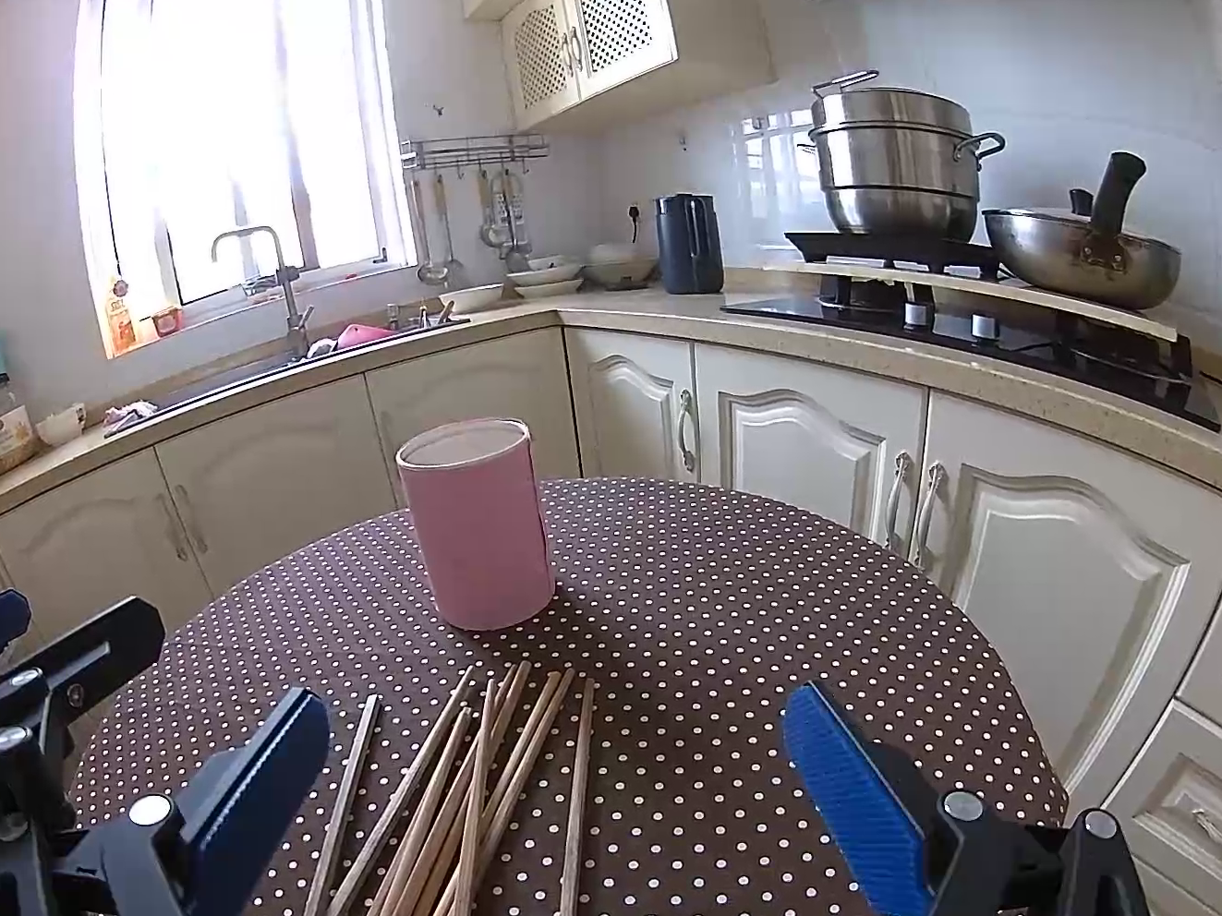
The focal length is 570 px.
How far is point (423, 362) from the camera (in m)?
1.07
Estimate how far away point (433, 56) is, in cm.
127.4
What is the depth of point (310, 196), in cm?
137.4
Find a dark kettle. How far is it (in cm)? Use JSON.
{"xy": [689, 240], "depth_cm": 111.9}
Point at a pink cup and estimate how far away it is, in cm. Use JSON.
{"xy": [468, 477], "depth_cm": 30.7}
